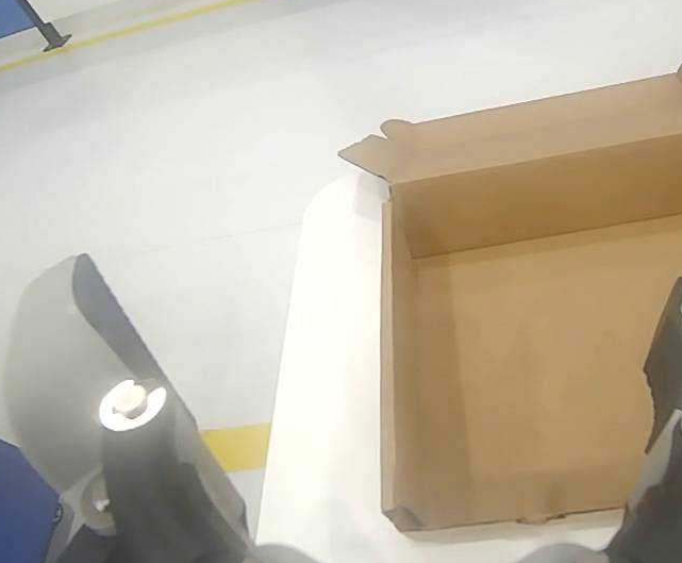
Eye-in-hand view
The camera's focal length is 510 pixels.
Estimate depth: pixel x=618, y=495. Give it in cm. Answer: About 26 centimetres.
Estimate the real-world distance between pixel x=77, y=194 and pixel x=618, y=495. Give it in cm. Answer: About 226 centimetres.
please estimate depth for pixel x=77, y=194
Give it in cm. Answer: About 214 centimetres.
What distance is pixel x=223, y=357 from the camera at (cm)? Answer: About 141 centimetres.
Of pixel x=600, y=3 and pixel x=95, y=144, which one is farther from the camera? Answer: Pixel x=95, y=144.
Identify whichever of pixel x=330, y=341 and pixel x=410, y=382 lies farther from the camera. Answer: Pixel x=330, y=341.
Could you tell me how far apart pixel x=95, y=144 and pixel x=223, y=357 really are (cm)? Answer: About 144 centimetres.
